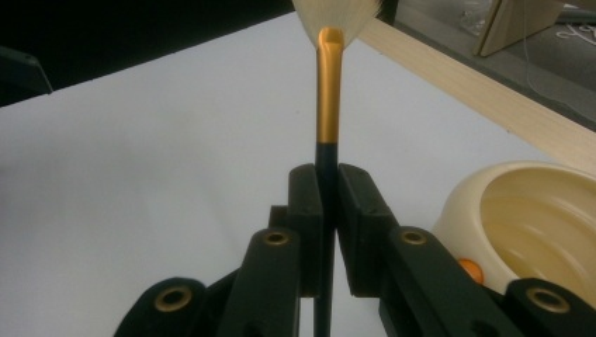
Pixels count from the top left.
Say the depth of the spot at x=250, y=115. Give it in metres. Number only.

0.367

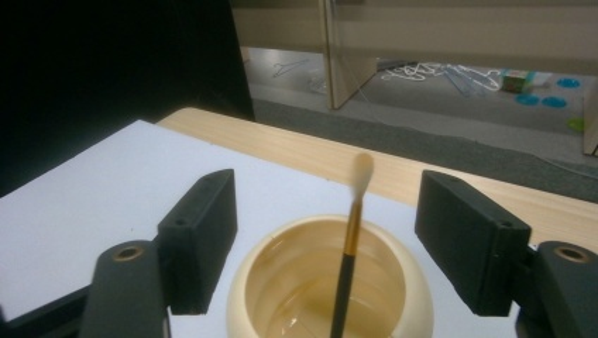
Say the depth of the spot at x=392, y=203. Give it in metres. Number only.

0.318

